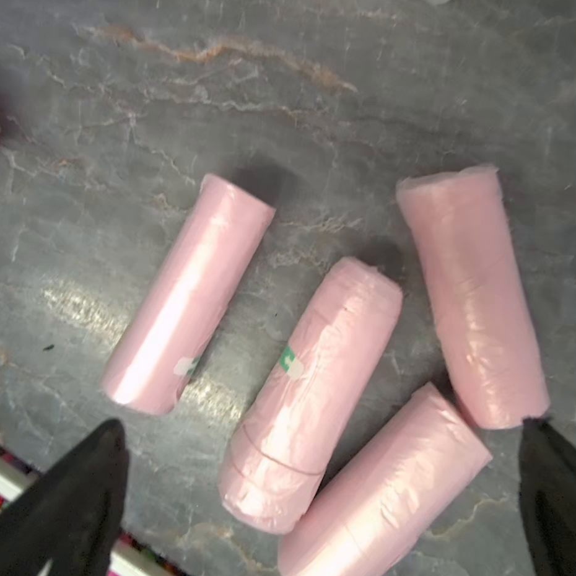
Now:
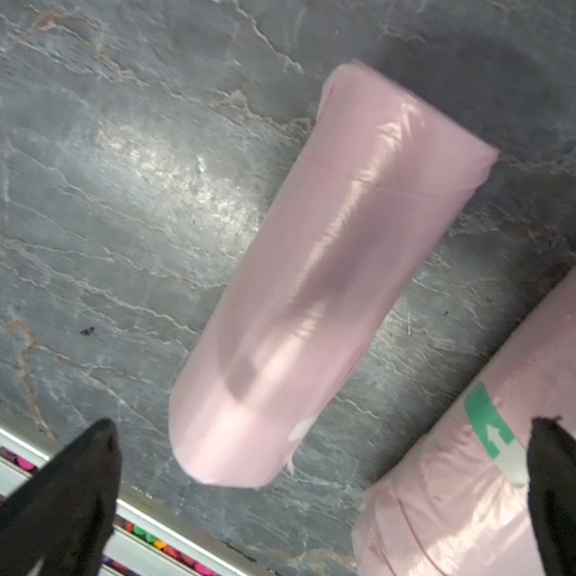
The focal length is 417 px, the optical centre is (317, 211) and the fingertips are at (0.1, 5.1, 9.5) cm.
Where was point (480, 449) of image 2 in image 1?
[281, 370]
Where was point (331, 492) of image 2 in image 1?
[209, 464]
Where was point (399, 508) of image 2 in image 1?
[242, 430]
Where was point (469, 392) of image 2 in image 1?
[283, 352]
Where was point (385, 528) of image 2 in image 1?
[234, 447]
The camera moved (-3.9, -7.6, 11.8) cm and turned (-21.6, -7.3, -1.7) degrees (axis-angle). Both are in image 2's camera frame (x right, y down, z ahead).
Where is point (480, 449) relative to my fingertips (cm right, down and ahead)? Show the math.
Same point in image 1: (281, 370)
Lens distortion: small
Corrected for the turn = (281, 370) rotated by (21.6, 7.3, 1.7) degrees = (333, 205)
Parallax in y = 205 - 449 = -244 px
Pixels from centre = 205 - 211 = -6 px
Depth = (focal length * move down - pixels from centre * move ahead) / parallax = (417 * (-7.6) - (-6) * 11.8) / (-244) = (-3169.2 - (-70.8)) / (-244) = -3098.4 / (-244) = 12.7 cm
Right of the camera ≈ 5.0 cm
Down from the camera ≈ 6.8 cm
Offset = (right, down, depth) - fingertips = (5.0, 6.8, 12.7) - (0.1, 5.1, 9.5) = (4.9, 1.7, 3.2) cm
Between the fingers? no
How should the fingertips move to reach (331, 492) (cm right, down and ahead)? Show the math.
Same point in image 1: (209, 464)
Lens distortion: small
Corrected for the turn = (209, 464) rotated by (21.6, 7.3, 1.7) degrees = (271, 277)
Parallax in y = 277 - 492 = -215 px
Pixels from centre = 277 - 211 = 66 px
Depth = (focal length * move down - pixels from centre * move ahead) / parallax = (417 * (-7.6) - 66 * 11.8) / (-215) = (-3169.2 - 778.8) / (-215) = -3948 / (-215) = 18.4 cm
Right of the camera ≈ 0.6 cm
Down from the camera ≈ 11.6 cm
Offset = (right, down, depth) - fingertips = (0.6, 11.6, 18.4) - (0.1, 5.1, 9.5) = (0.5, 6.5, 8.9) cm
Between the fingers? no
